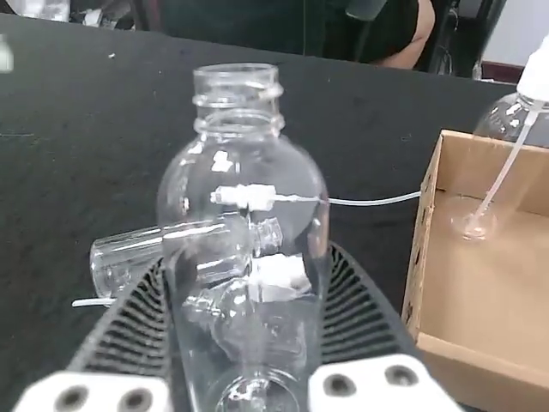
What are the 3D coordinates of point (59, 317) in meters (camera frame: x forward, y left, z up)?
(0.247, 0.132, -0.073)

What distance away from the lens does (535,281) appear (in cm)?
25.1

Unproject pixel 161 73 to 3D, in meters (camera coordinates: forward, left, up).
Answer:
(0.438, 0.121, 0.143)

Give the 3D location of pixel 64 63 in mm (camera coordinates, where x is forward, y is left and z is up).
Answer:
(465, 244, 164)

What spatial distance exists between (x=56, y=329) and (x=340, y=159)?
24.2 cm

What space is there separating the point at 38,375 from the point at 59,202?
0.14 metres

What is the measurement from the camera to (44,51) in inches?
19.26

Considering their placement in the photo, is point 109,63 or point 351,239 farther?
point 109,63

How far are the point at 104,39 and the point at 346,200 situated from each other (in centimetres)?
39.7

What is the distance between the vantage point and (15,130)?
0.38m

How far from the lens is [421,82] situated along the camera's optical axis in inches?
15.89

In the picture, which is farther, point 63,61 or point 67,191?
point 63,61

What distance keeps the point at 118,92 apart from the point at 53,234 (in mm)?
188

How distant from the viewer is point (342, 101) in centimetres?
39.0

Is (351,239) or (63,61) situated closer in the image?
(351,239)

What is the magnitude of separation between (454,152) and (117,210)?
25.5 centimetres

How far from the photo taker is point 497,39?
1.73m

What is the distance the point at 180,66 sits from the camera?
17.56 inches

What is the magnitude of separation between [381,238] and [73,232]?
0.743ft

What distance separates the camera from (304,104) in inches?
15.34

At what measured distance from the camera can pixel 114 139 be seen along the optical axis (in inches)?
14.25
